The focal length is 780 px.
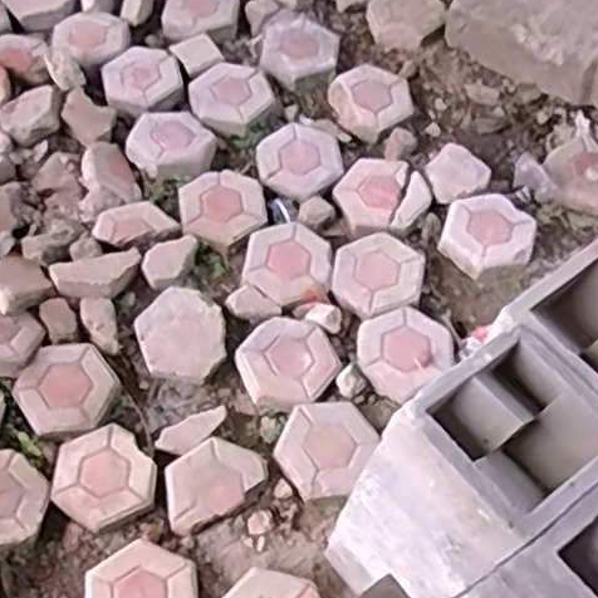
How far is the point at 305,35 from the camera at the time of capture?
7.226 feet

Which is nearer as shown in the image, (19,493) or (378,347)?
(19,493)

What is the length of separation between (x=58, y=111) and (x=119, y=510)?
41.13 inches

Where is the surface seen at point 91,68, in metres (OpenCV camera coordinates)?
(-0.542, -0.592, 2.061)

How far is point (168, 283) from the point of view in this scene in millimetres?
1751

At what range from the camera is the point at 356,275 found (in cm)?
181.4

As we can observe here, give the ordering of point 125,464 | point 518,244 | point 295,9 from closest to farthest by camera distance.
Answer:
1. point 125,464
2. point 518,244
3. point 295,9

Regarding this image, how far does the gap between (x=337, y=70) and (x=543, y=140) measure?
21.88 inches

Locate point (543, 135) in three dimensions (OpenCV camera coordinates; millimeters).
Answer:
(611, -406, 2099)

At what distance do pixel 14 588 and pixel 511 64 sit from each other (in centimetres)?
172.7

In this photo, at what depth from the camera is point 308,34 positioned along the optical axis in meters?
2.211

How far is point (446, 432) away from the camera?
87.2 centimetres

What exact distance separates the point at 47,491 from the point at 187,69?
1.196 meters

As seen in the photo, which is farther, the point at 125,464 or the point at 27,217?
the point at 27,217

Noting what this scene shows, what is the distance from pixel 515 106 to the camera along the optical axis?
2.130 metres

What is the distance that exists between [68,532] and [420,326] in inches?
33.72

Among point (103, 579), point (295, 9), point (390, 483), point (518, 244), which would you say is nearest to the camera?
point (390, 483)

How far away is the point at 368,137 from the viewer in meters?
2.049

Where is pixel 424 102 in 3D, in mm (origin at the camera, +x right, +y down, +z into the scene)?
(313, -495, 2104)

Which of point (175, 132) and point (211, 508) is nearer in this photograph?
point (211, 508)

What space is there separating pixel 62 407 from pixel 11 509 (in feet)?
0.771

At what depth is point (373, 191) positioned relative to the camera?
194.0 centimetres

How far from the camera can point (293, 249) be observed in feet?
6.038
